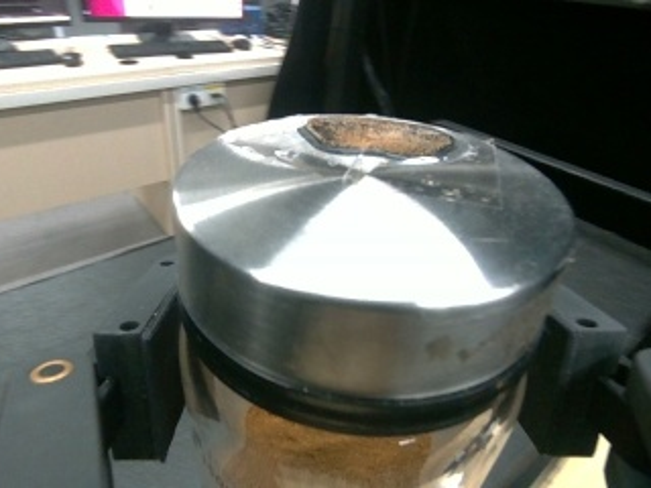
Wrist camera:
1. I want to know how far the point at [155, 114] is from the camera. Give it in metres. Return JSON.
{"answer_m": 1.55}
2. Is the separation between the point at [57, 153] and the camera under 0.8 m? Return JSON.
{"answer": false}
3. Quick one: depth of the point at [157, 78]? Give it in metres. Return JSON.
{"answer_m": 1.48}
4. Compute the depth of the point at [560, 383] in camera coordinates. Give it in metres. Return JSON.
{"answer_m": 0.08}
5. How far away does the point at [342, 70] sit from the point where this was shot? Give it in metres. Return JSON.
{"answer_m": 1.35}
